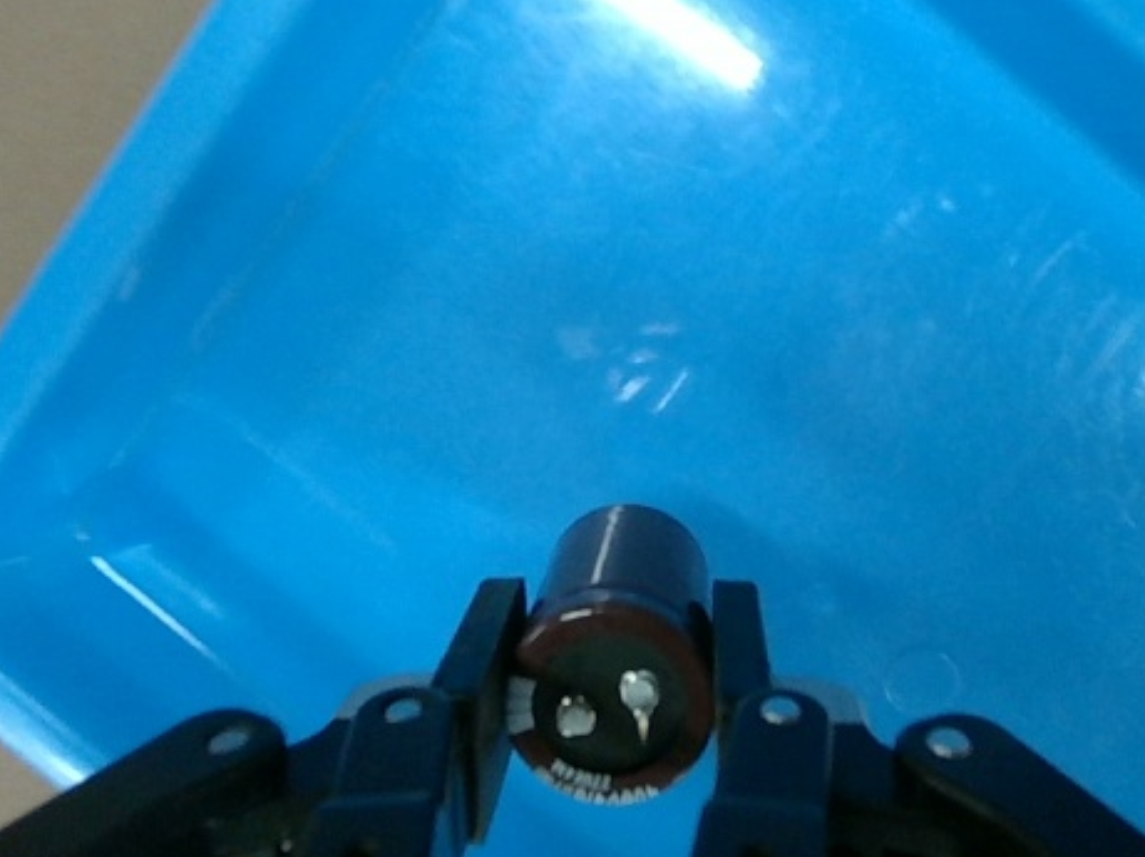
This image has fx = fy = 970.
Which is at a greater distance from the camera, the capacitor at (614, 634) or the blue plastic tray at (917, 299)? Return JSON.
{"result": "blue plastic tray"}
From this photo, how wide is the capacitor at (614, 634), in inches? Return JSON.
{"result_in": 1.1}
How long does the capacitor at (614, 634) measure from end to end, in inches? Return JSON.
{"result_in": 1.9}
